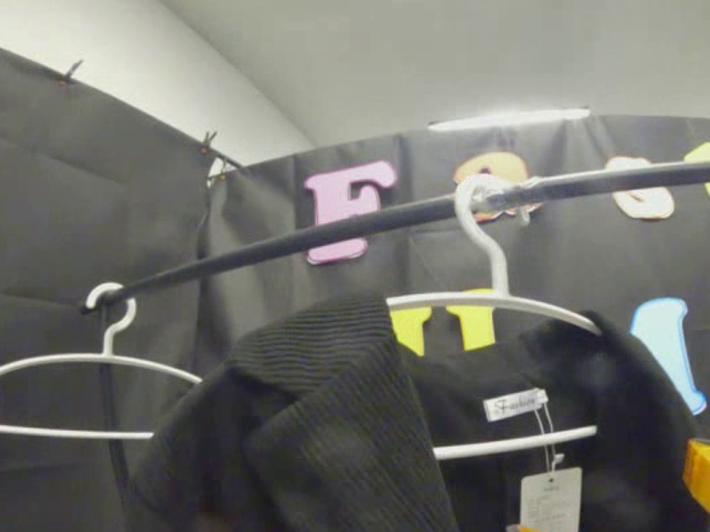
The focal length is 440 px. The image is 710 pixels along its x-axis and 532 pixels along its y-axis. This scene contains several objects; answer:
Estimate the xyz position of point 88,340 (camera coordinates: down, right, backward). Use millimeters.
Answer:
(170, -631, -853)

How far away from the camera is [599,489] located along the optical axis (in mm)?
234

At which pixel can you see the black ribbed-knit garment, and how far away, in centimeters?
[367,467], 15.3 centimeters

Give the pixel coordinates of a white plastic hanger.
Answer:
(499,296)

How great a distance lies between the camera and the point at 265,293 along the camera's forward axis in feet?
3.99

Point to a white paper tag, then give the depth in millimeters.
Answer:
(550, 503), 243 millimeters

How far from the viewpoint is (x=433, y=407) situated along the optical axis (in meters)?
0.26

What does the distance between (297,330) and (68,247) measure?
962 millimetres

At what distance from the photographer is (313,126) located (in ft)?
10.14

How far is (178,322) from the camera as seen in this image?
114.7 centimetres

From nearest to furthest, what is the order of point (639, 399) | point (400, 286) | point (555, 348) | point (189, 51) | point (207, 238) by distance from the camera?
1. point (639, 399)
2. point (555, 348)
3. point (400, 286)
4. point (207, 238)
5. point (189, 51)

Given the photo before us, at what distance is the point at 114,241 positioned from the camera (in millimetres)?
1023

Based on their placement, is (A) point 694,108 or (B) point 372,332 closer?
(B) point 372,332

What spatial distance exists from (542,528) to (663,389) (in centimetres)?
14.9

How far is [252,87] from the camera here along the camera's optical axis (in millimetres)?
2483

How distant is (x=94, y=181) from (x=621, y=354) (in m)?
1.23

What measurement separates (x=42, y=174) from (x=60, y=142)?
0.458ft

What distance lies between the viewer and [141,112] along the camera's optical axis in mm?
1236

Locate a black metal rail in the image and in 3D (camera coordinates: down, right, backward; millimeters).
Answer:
(673, 178), at (-83, 226, -243)

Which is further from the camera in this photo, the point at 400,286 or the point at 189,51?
the point at 189,51

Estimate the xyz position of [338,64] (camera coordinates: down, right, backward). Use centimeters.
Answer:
(-148.2, -12.8, -248.1)
